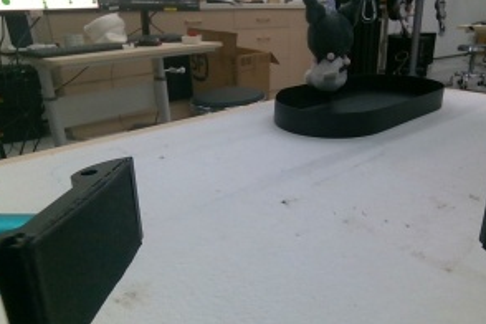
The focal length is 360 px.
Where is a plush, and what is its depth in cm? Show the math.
Pixel: (331, 23)
Endpoints: (329, 90), (331, 11)
Apparent size = √((331 − 329)² + (90 − 11)²) = 79 px
Actual size ≈ 10.3 cm
Depth = focal length × actual size / apparent size = 360 × 10.3 / 79 = 46.9 cm
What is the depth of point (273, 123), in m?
0.467
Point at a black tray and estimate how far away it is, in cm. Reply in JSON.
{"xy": [387, 91], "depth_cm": 62.0}
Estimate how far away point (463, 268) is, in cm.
20.0
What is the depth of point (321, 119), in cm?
40.2
